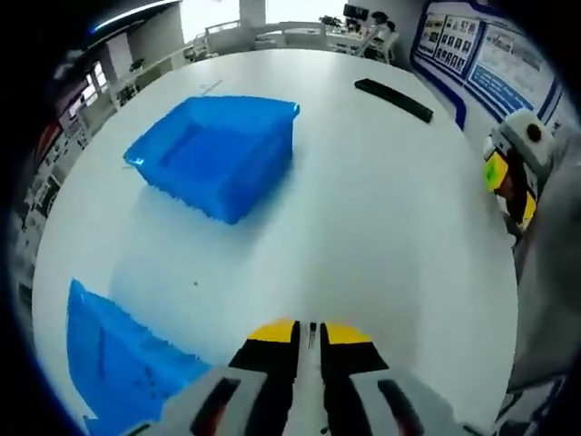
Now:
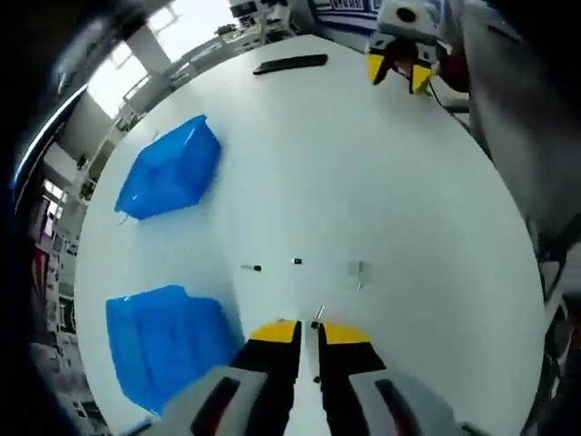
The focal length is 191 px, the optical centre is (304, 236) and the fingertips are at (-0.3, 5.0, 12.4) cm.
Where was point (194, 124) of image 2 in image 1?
[283, 110]
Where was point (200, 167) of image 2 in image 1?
[265, 169]
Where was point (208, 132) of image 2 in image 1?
[292, 129]
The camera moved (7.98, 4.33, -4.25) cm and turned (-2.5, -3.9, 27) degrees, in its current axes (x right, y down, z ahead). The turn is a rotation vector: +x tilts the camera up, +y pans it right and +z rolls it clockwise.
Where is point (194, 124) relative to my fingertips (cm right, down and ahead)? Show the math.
In image 1: (283, 110)
Lens distortion: too large to triangulate
Estimated depth ≈ 19.8 cm
Right of the camera ≈ -15.1 cm
Down from the camera ≈ -15.3 cm
Offset = (right, down, depth) − fingertips = (-15.1, -15.3, 19.8) − (-0.3, 5.0, 12.4) = (-14.8, -20.3, 7.4) cm
Between the fingers? no
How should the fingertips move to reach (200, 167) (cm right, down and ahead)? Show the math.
In image 1: (265, 169)
Lens distortion: too large to triangulate
Estimated depth ≈ 19.4 cm
Right of the camera ≈ -12.5 cm
Down from the camera ≈ -8.2 cm
Offset = (right, down, depth) − fingertips = (-12.5, -8.2, 19.4) − (-0.3, 5.0, 12.4) = (-12.2, -13.2, 7.0) cm
Between the fingers? no
